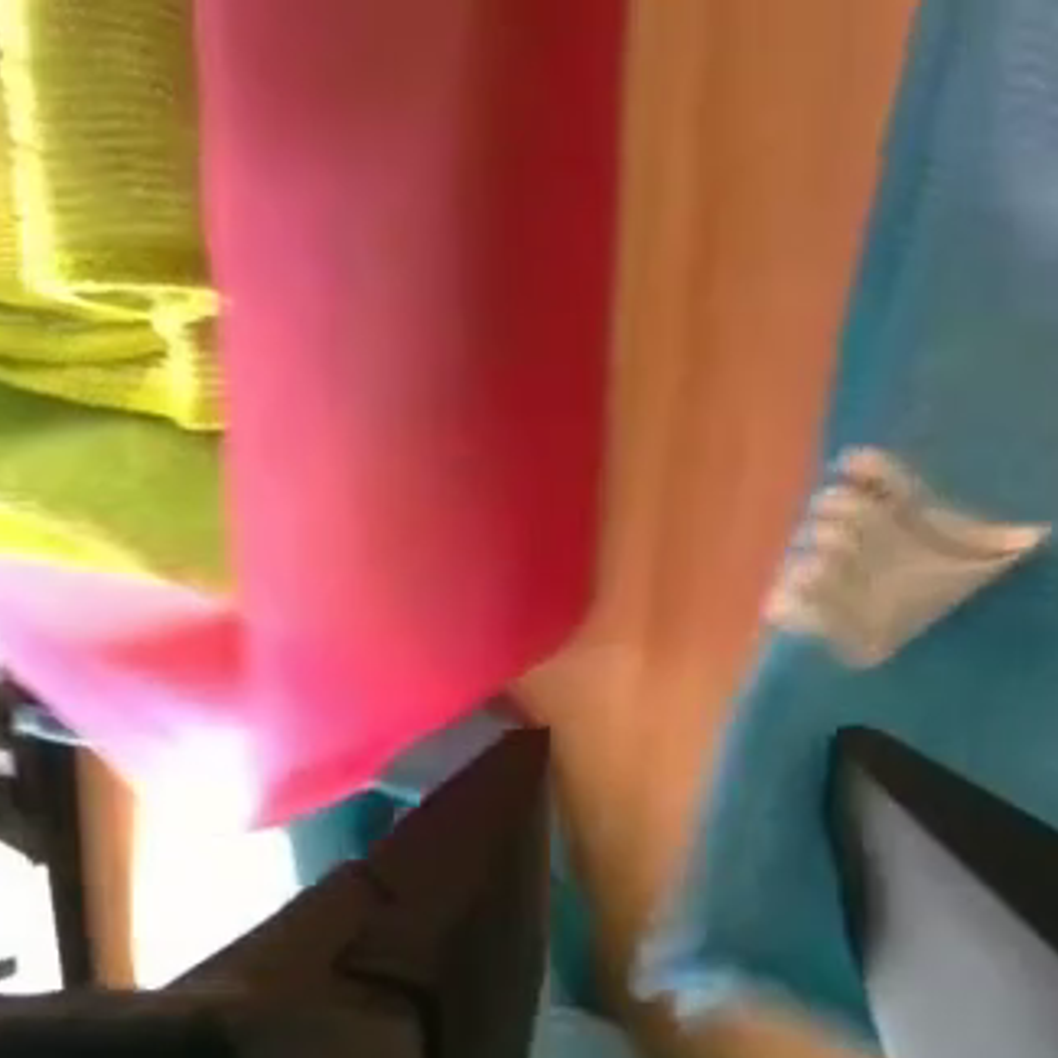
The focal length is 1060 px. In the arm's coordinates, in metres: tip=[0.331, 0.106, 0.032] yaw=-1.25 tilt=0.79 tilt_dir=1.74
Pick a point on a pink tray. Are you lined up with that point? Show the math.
Pink tray: pixel (411, 424)
Going straight down, the gripper lands at: (863, 709)
Error right in the image ≈ -0.050 m
Error up in the image ≈ 0.034 m
Image right, in the arm's axes = (cos(yaw), sin(yaw)) = (cos(-1.25), sin(-1.25)) = (0.315, -0.949)
Image up, in the arm's axes = (-sin(yaw), cos(yaw)) = (0.949, 0.315)
Move = error right · image right + error up · image up = -0.050 · (0.315, -0.949) + 0.034 · (0.949, 0.315) = (0.017, 0.058) m
Target = tip + move = (0.331, 0.106) + (0.017, 0.058) = (0.348, 0.164) m
Length of the move = √(0.017² + 0.058²) = 0.060 m
Lined up (within 0.02 m)? 0.060 ≥ 0.02, so no
